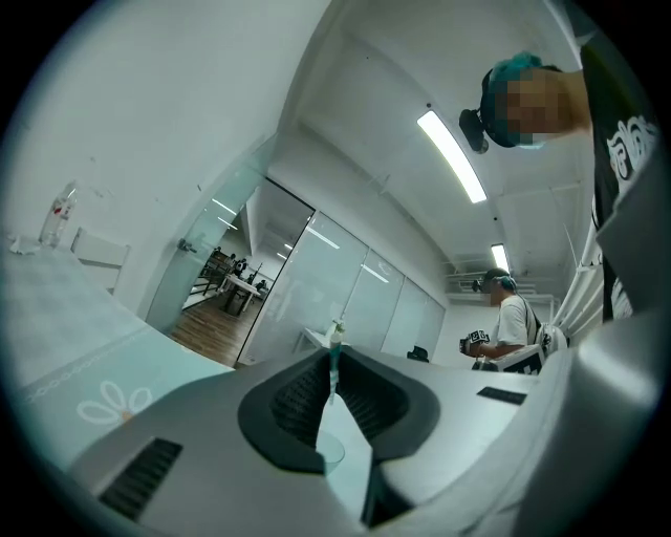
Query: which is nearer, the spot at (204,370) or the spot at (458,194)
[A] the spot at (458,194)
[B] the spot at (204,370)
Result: [B] the spot at (204,370)
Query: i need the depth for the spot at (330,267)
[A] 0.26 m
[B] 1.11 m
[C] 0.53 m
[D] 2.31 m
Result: [D] 2.31 m
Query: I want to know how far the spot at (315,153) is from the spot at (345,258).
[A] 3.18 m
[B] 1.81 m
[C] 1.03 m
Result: [B] 1.81 m
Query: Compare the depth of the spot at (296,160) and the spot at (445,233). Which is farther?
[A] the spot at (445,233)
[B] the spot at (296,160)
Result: [A] the spot at (445,233)
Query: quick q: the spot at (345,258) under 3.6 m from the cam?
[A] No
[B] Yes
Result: [B] Yes
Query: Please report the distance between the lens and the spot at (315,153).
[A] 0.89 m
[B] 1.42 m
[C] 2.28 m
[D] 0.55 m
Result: [C] 2.28 m
